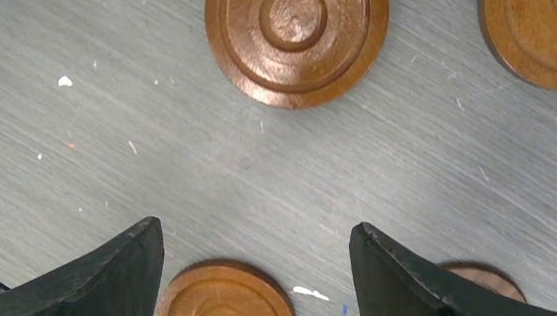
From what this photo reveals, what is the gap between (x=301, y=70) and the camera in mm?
271

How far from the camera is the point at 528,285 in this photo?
0.298m

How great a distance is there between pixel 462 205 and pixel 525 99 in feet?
0.248

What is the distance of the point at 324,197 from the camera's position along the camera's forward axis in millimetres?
300

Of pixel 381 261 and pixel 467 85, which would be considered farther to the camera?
pixel 467 85

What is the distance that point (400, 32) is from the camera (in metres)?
0.266

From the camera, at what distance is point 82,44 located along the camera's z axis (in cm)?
29.4

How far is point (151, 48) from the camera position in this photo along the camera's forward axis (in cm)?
28.8

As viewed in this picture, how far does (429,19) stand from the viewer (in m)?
0.262

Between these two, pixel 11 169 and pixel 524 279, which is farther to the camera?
pixel 11 169

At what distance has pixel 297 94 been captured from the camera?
0.898 feet

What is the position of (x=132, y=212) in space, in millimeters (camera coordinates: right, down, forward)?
(-111, 42, 324)

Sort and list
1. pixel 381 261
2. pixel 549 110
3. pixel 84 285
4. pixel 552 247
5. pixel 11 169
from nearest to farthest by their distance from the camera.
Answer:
pixel 84 285 < pixel 381 261 < pixel 549 110 < pixel 552 247 < pixel 11 169

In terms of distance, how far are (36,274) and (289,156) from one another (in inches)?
9.36

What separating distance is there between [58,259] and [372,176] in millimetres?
257

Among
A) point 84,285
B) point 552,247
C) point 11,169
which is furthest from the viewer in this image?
point 11,169

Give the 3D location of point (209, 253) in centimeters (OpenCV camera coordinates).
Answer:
(-5.2, 7.2, 32.4)

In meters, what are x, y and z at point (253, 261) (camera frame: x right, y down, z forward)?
(-0.018, 0.077, 0.321)

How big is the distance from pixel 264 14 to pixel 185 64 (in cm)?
6.3

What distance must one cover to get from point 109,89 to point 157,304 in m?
0.171

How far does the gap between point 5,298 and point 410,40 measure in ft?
0.813

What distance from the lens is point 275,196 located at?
30.5 centimetres

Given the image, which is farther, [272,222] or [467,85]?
[272,222]
